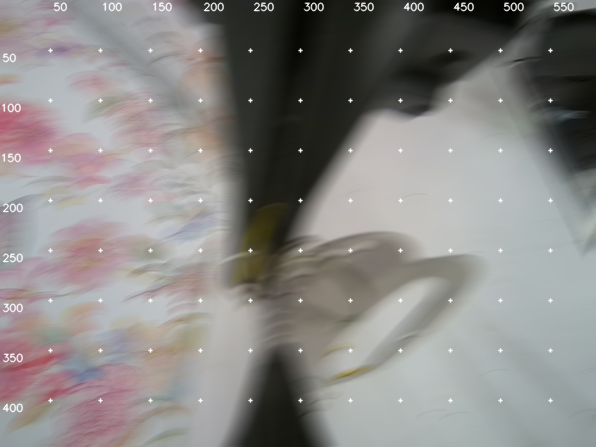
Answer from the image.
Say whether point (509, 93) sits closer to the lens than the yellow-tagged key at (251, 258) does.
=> Nope.
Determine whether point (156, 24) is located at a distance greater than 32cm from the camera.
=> Yep.
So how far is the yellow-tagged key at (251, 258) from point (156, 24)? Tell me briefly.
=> 78cm or so.
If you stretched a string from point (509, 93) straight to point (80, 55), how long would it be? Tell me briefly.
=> ~90cm
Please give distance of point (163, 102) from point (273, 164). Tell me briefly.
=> 84cm
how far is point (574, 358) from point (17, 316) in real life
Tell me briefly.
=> I get 80cm.
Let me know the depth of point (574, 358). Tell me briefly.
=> Somewhere near 29cm.
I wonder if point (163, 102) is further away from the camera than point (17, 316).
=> Yep.
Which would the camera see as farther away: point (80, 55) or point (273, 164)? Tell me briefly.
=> Probably point (80, 55).
